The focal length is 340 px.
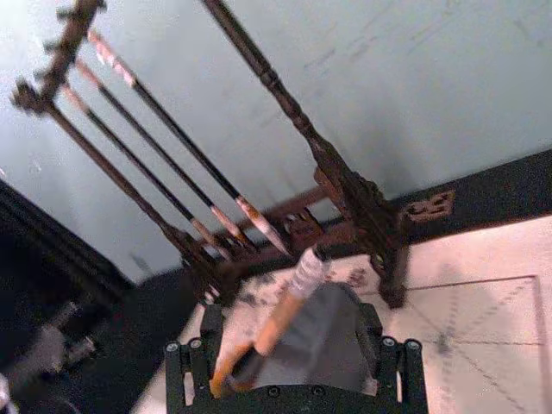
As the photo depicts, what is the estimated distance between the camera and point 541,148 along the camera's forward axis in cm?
30.4

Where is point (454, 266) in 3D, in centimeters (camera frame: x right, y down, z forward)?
(14.5, 4.8, 27.0)

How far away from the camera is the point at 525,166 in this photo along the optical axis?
30.4cm

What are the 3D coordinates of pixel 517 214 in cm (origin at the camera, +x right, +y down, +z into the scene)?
(19.5, 0.6, 26.8)

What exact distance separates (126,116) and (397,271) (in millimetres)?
281

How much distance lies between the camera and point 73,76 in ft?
1.660

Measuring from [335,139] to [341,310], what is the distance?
8.32 inches

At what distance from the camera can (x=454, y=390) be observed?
0.668ft

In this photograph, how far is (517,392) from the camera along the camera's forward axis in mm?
183

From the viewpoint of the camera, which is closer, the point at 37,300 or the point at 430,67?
the point at 430,67

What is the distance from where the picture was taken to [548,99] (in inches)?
10.98

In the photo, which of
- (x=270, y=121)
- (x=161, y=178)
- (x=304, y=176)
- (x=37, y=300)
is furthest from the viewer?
(x=37, y=300)

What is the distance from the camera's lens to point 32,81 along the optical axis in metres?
0.558

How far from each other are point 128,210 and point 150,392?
0.388 meters

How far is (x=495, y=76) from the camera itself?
284mm

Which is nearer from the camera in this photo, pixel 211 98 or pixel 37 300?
pixel 211 98

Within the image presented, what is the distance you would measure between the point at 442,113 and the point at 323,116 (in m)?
0.121
